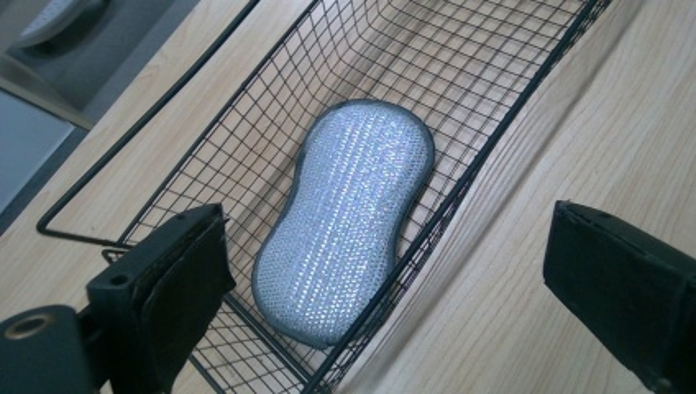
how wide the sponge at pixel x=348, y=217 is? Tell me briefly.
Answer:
Looks like 8.4 centimetres.
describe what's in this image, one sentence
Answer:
A silvery-grey sponge with a dark edge lies in a black wire basket on a light wood-grain surface, with black gripper fingers at the left and right edges.
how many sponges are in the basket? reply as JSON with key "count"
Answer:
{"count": 1}
